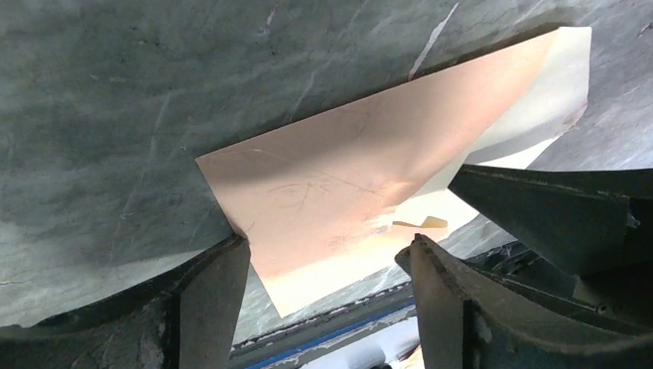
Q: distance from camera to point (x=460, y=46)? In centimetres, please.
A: 12.2
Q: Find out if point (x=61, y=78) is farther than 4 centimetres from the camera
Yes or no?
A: yes
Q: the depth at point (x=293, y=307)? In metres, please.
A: 0.238
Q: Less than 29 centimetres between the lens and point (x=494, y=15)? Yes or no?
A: yes
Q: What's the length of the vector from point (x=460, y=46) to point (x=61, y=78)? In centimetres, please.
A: 9.9
